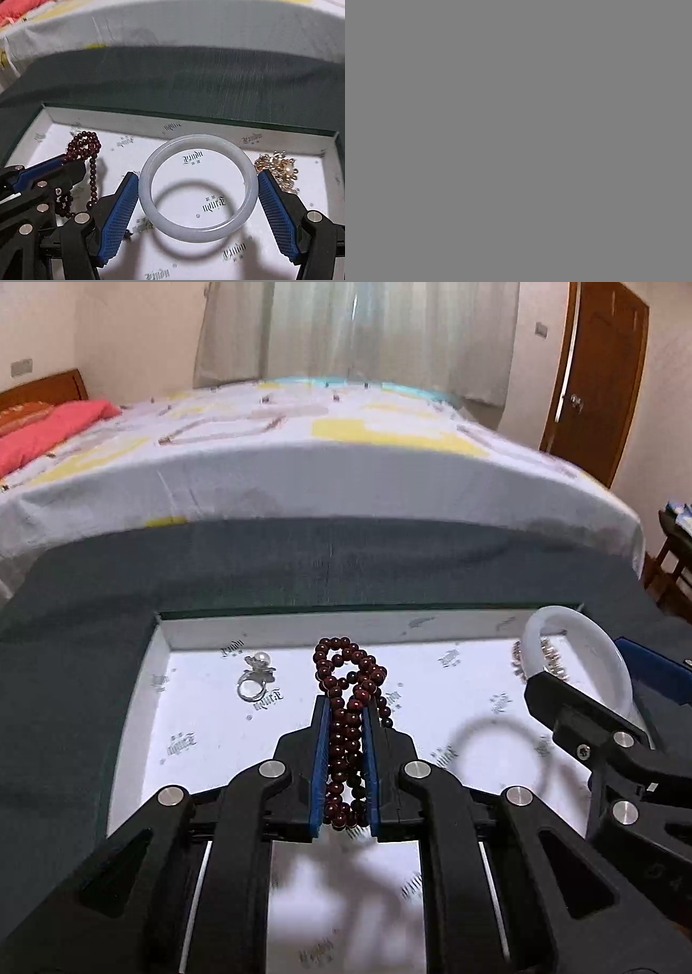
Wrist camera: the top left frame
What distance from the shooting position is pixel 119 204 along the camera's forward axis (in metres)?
0.094

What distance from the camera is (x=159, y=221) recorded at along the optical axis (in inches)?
4.23

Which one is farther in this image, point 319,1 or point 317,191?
point 319,1

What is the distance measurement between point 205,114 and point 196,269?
168mm

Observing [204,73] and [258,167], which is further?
[204,73]

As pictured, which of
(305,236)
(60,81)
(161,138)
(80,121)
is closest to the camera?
(305,236)

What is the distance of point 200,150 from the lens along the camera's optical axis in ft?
0.644

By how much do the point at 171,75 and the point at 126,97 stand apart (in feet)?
0.241

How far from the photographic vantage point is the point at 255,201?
0.347ft

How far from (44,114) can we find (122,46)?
23.4cm

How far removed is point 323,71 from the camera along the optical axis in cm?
26.2

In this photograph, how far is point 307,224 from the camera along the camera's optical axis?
66 millimetres

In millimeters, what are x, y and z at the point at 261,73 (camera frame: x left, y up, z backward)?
(-128, 95, -276)

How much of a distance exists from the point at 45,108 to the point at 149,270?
0.225 m

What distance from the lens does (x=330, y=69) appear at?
264 millimetres

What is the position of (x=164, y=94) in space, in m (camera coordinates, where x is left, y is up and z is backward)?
(0.011, 0.060, -0.277)

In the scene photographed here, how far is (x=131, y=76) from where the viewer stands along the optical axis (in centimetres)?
31.9

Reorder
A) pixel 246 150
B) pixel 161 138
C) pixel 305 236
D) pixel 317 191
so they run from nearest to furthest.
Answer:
pixel 305 236
pixel 317 191
pixel 246 150
pixel 161 138

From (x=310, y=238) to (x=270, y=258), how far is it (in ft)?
0.280

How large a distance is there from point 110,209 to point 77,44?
502 mm

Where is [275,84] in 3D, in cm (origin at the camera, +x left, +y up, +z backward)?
(-14.1, 7.5, -25.9)

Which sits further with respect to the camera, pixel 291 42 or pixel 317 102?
pixel 291 42

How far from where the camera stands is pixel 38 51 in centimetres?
51.8
